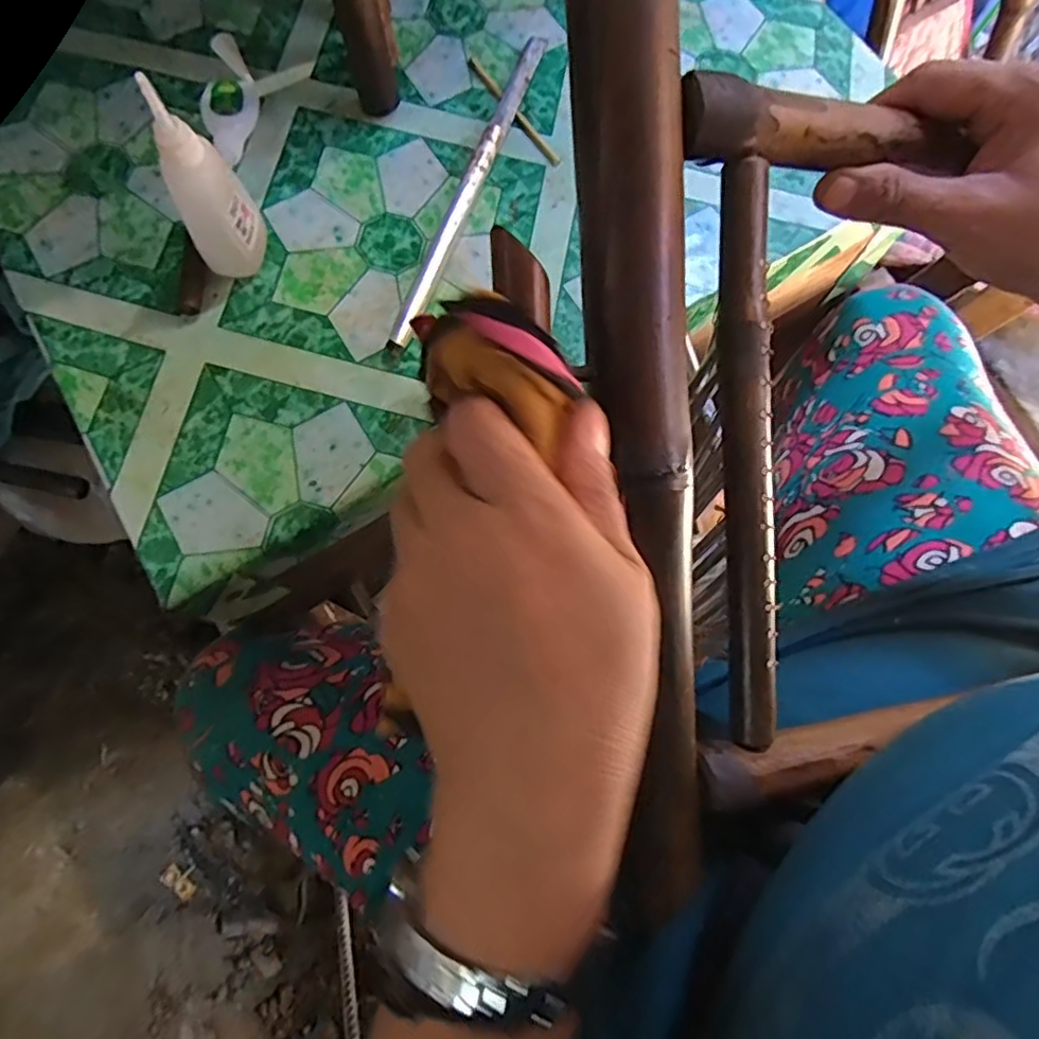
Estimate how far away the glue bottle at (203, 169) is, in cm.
31.9
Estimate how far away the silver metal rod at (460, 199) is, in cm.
37.9
